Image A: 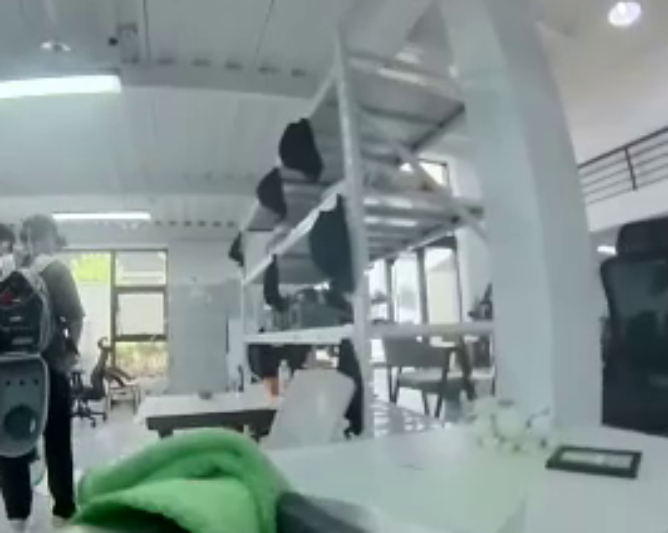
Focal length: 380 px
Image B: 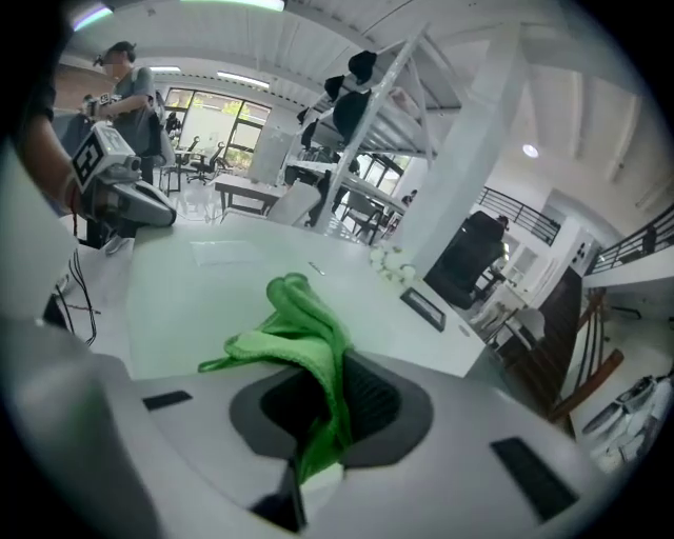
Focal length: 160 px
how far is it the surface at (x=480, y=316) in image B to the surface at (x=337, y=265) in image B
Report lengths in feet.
8.8 ft
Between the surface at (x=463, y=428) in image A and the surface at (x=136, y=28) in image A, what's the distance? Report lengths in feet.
8.6 ft
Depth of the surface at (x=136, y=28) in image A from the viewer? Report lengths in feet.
6.3 ft
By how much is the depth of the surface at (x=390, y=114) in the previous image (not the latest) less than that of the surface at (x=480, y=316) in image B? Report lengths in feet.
1.2 ft
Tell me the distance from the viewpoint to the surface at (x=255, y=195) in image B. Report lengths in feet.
4.2 ft
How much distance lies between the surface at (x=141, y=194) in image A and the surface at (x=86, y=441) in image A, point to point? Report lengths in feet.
8.8 ft
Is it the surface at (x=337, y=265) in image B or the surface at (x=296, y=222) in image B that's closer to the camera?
The surface at (x=337, y=265) in image B
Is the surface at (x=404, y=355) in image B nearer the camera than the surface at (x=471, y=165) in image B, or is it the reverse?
The surface at (x=404, y=355) in image B
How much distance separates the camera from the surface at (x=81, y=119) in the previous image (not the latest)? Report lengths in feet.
8.5 ft
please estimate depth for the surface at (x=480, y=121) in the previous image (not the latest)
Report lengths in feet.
4.0 ft
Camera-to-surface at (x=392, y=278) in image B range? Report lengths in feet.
1.7 ft
